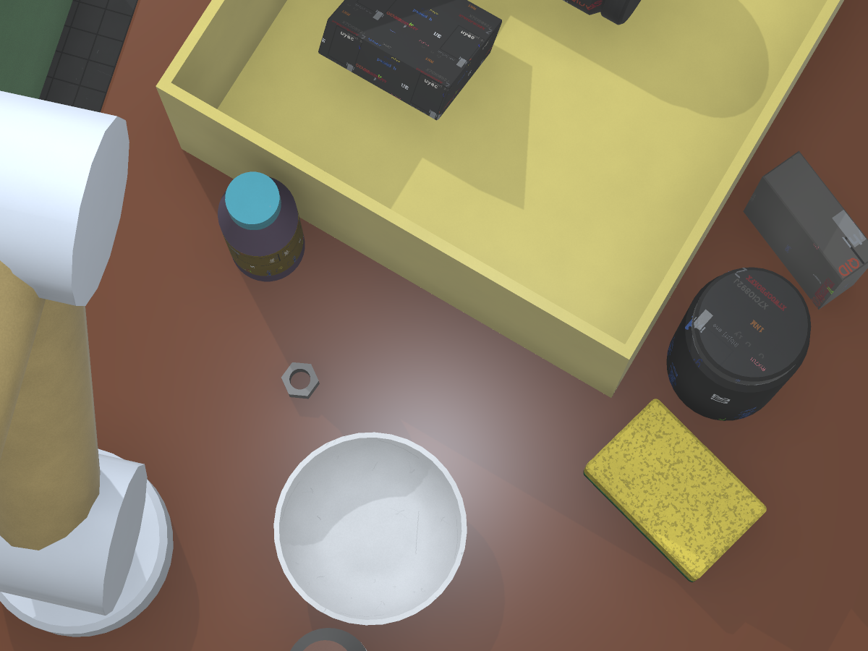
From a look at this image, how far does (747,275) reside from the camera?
3.741 ft

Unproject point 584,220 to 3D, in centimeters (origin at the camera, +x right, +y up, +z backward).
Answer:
(9.1, 6.3, -126.9)

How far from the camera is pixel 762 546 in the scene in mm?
1232

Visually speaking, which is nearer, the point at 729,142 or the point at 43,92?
the point at 729,142

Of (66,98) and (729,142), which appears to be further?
(66,98)

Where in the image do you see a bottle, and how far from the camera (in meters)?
(261, 226), 1.169 meters

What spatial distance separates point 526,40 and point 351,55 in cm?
11.7

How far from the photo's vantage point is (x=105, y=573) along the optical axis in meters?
1.076

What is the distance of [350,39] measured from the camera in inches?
48.61

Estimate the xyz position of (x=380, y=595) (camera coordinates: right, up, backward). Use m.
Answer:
(-0.031, -0.155, -1.217)

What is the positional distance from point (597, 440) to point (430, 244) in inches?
7.03

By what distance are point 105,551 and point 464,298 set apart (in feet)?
0.893

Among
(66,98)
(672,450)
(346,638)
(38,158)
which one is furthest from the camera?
(66,98)

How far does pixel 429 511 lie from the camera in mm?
1228

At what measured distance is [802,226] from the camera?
1191 mm

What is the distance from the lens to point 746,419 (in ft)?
4.092

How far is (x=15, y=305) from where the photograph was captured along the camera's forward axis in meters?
0.858

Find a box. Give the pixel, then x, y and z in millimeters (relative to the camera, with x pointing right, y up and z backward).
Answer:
[411,46], at (-13, 163, -1236)

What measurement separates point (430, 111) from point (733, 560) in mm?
317
